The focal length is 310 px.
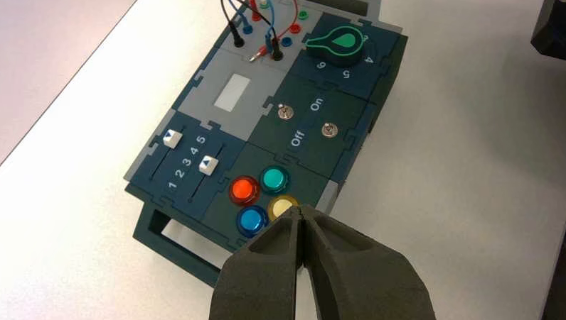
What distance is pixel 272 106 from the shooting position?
1.160 feet

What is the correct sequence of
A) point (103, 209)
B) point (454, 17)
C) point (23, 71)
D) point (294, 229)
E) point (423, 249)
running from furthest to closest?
point (23, 71)
point (454, 17)
point (103, 209)
point (423, 249)
point (294, 229)

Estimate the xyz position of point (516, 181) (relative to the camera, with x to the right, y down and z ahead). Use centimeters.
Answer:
(28.5, 2.6, 37.5)

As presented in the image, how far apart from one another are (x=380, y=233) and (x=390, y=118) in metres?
0.16

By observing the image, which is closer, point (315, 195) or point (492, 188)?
point (315, 195)

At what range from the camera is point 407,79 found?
442mm

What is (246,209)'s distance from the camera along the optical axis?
309mm

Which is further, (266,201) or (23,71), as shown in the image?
(23,71)

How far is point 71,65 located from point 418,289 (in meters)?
0.65

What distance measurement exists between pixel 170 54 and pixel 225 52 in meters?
0.17

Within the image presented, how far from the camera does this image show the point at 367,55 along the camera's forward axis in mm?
361

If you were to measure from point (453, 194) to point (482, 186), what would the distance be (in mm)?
37

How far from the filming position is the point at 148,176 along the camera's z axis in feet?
1.12

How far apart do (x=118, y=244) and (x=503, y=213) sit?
488 millimetres

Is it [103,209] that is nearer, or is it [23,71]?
[103,209]

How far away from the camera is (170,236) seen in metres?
0.40

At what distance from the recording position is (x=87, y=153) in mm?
467

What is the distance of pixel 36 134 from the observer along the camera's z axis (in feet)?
1.62

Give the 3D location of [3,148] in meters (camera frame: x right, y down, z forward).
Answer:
(-0.453, -0.018, 0.490)

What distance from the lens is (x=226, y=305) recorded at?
6.9 cm

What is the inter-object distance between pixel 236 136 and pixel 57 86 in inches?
15.50

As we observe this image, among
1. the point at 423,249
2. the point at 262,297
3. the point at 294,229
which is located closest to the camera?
the point at 262,297

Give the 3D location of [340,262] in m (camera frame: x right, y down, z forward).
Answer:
(0.016, 0.028, 0.082)
